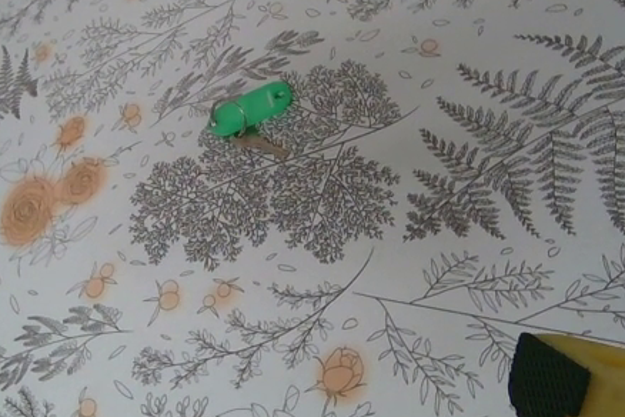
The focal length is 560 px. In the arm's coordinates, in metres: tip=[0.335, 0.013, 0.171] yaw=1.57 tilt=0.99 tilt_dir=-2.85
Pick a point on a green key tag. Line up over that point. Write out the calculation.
Green key tag: at (263, 103)
Where the gripper would land: (398, 410)
Gap right in the image ≈ -0.047 m
Gap up in the image ≈ 0.153 m
Image right, in the arm's axes = (cos(yaw), sin(yaw)) = (cos(1.57), sin(1.57)) = (0.001, 1.000)
Image up, in the arm's axes = (-sin(yaw), cos(yaw)) = (-1.000, 0.001)
Move = gap right × image right + gap up × image up = -0.047 × (0.001, 1.000) + 0.153 × (-1.000, 0.001) = (-0.153, -0.047) m
New position = tip + move = (0.335, 0.013) + (-0.153, -0.047) = (0.182, -0.034) m
Length of the move = √((-0.153)² + (-0.047)²) = 0.160 m
Lined up before moving (within 0.02 m)? 0.160 ≥ 0.02, so no
